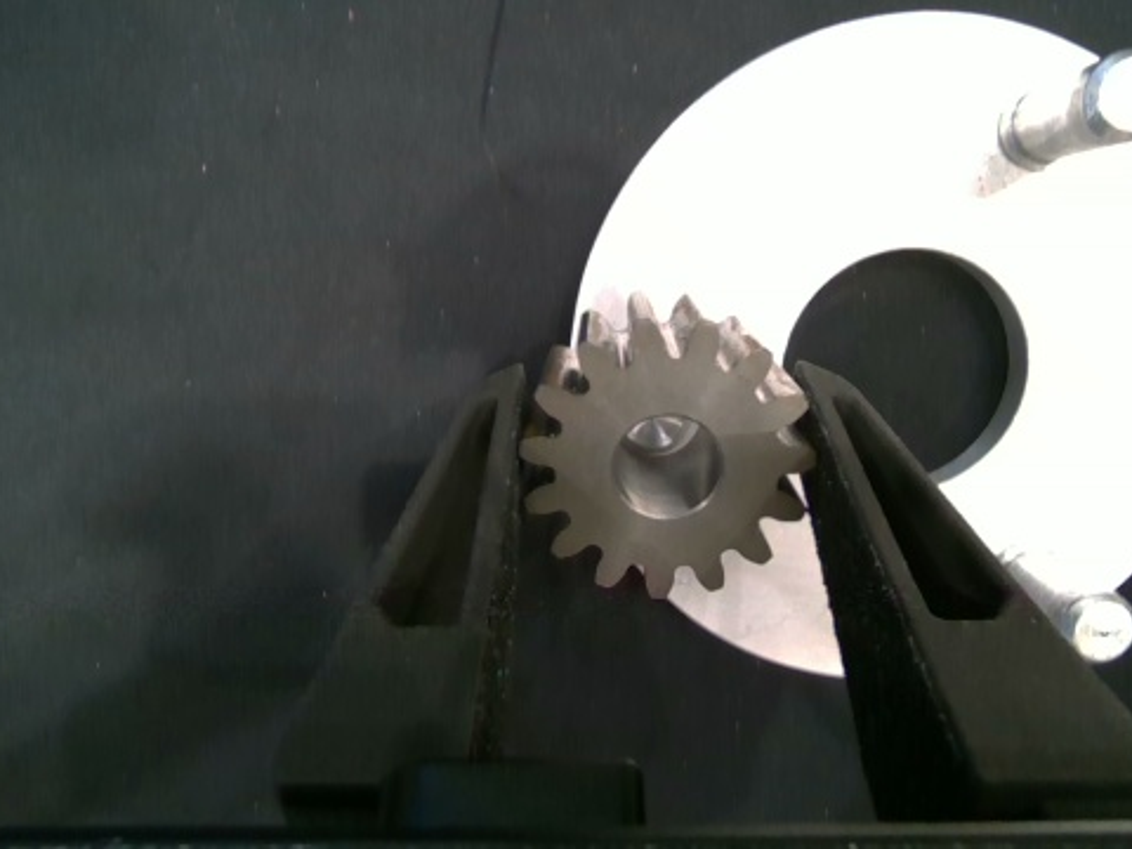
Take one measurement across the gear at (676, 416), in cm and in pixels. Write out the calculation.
Actual size ≈ 3.7 cm
Edge pixels: (641, 567), (700, 317)
Size in pixels = √((700 − 641)² + (567 − 317)²) = 257 px
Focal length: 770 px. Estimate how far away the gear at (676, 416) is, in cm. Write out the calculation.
Distance = focal length × actual size ÷ size in pixels = 770 × 3.7 ÷ 257 = 11.1 cm
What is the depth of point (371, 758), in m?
0.064
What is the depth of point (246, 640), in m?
0.180
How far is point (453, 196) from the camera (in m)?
0.157
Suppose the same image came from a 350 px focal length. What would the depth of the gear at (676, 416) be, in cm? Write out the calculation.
Distance = focal length × actual size ÷ size in pixels = 350 × 3.7 ÷ 257 = 5.0 cm
